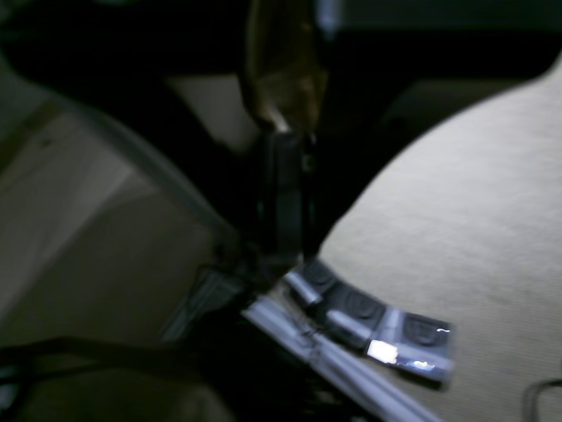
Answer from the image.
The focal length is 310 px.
Input: In this picture, how far from the camera is the spot at pixel (383, 341)?
Output: Close to 62.8 cm.
Input: What distance separates the spot at pixel (20, 209) from the spot at pixel (143, 235)?
Output: The distance is about 69.1 cm.
Input: Find the distance between the spot at pixel (401, 190) and the spot at pixel (383, 341).
Output: 37.7 cm or so.
Input: Any idea how far the spot at pixel (386, 377) is from the spot at pixel (424, 390)?
Output: It comes to 6.7 cm.
Input: The spot at pixel (143, 235) and the spot at pixel (424, 390): which one is nearer to the camera?
Output: That's the spot at pixel (424, 390).
Input: the depth at the spot at pixel (401, 190)?
Output: That's 80.9 cm.
Input: What's the camera depth reading for the spot at pixel (151, 261)?
Output: Roughly 92.6 cm.
